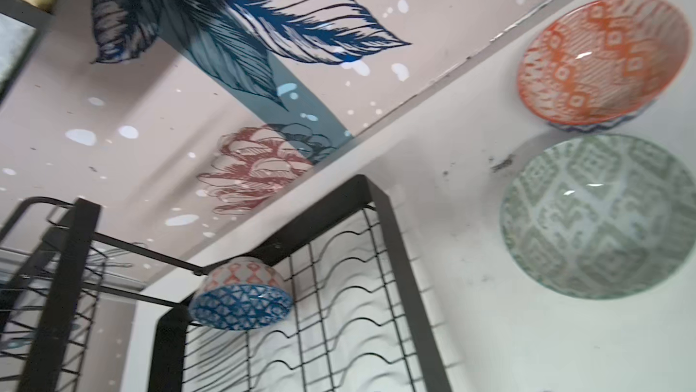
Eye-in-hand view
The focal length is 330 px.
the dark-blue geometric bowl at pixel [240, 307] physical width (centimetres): 11.4
